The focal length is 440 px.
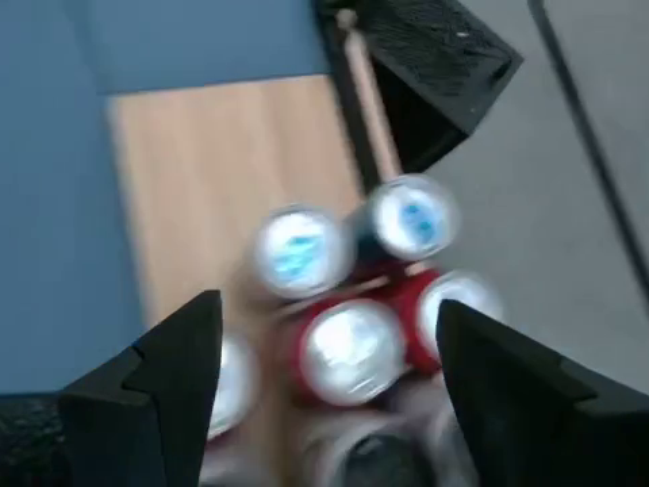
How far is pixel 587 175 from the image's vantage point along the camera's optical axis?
1768 mm

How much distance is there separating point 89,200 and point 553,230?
1.621m

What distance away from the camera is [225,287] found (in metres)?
0.377

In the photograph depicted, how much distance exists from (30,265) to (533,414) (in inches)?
16.81

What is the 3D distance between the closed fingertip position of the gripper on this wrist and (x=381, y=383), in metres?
0.142

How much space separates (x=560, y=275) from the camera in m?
1.595

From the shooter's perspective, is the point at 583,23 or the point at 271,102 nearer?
the point at 271,102

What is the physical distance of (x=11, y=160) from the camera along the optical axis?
397 mm

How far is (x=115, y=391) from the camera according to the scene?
0.059 meters

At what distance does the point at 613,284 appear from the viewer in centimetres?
164.9

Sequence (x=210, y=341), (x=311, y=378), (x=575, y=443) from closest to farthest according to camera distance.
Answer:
(x=575, y=443), (x=210, y=341), (x=311, y=378)

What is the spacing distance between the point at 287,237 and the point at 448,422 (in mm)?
129

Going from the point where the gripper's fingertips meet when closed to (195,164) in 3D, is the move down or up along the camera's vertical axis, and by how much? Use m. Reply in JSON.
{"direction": "up", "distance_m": 0.092}

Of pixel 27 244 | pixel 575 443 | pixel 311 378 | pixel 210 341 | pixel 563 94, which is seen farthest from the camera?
pixel 563 94

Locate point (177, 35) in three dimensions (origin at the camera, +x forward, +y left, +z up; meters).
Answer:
(0.476, 0.163, 0.230)

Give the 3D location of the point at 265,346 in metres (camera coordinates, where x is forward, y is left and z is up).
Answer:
(0.364, 0.050, -0.086)

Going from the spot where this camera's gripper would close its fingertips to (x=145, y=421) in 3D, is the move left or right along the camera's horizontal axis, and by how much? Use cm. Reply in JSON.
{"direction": "left", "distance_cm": 2.7}

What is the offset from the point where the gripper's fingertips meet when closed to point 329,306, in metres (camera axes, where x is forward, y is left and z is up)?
(0.143, 0.000, -0.017)

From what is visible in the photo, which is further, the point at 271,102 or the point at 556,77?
the point at 556,77

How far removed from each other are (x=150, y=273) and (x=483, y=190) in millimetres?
1448

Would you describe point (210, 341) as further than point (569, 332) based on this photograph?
No

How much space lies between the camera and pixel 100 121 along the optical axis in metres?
0.432

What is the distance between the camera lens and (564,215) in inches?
66.09

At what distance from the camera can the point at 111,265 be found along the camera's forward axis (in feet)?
1.301

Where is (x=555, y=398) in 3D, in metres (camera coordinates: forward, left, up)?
(0.067, -0.034, -0.023)

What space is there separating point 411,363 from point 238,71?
0.376m

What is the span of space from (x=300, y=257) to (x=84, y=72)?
357 mm
